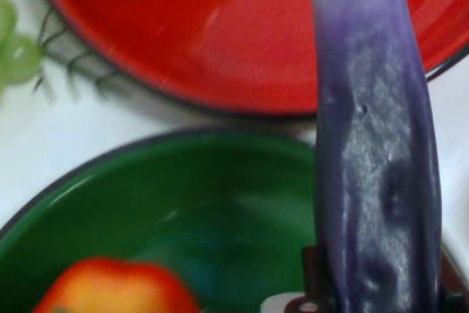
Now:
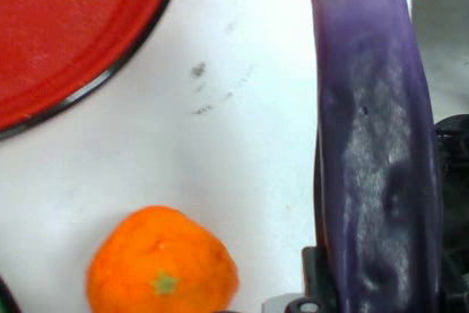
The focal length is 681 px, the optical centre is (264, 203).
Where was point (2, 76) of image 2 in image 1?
hidden
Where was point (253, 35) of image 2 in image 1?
out of view
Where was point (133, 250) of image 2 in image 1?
out of view
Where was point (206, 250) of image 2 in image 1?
out of view
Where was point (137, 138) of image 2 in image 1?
out of view
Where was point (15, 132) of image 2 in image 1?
hidden
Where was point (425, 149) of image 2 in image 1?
moved
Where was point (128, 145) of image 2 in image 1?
out of view
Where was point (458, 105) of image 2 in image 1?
out of view
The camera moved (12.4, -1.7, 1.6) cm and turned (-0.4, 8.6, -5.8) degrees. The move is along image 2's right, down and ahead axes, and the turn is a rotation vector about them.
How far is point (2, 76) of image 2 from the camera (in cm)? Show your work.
Same point in image 1: hidden, so can't triangulate
Depth ≈ 30.2 cm
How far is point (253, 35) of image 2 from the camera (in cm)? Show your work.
Same point in image 1: out of view, so can't triangulate
Depth ≈ 33.1 cm
